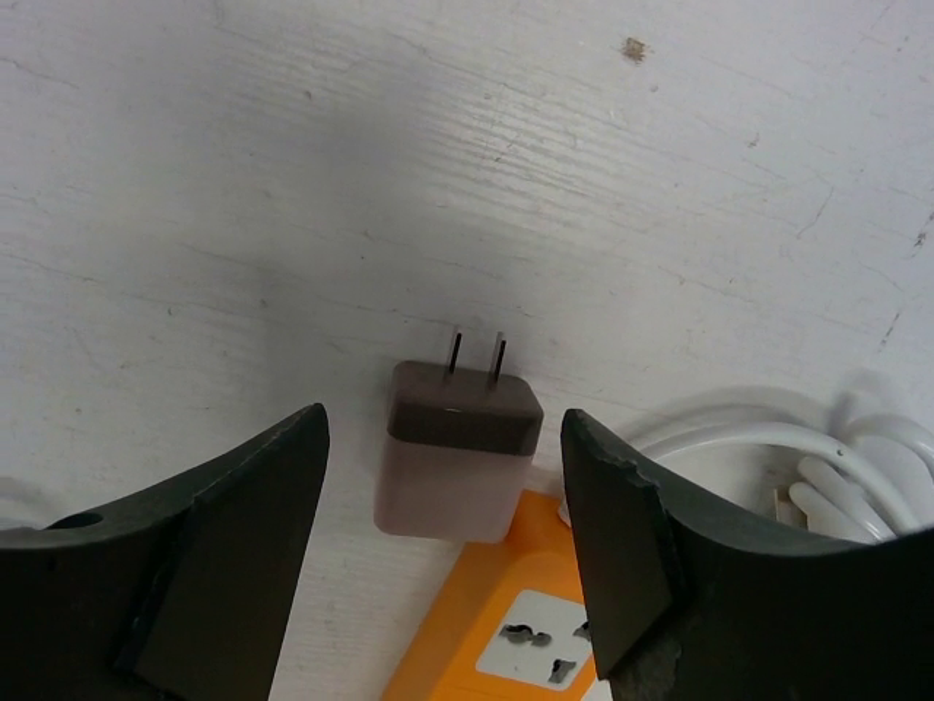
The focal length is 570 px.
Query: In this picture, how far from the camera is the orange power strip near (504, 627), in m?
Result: around 0.171m
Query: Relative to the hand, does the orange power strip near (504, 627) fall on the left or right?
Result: right
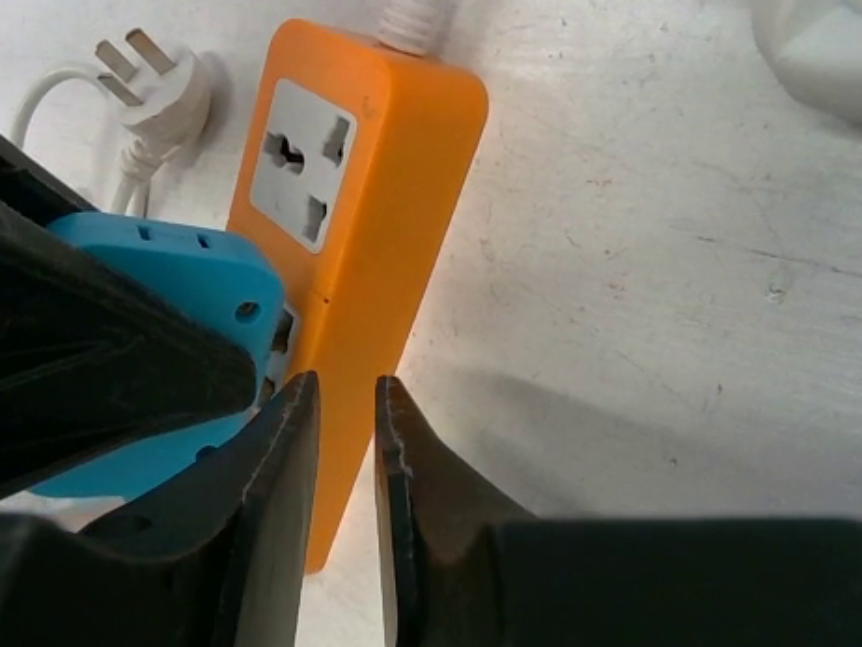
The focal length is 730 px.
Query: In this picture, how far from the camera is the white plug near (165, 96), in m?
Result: around 0.240m
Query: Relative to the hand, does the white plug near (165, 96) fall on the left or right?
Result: left
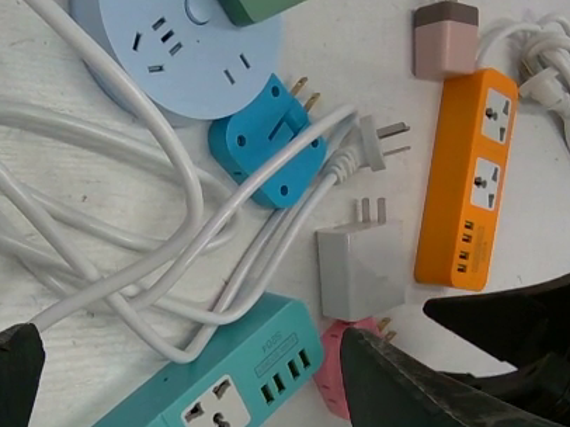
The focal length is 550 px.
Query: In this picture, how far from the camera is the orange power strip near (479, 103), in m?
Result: around 0.384m
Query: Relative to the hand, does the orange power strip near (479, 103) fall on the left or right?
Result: right
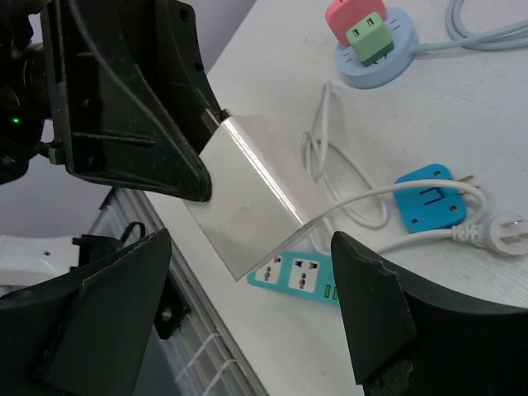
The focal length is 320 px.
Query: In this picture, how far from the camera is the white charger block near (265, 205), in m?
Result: around 0.130m
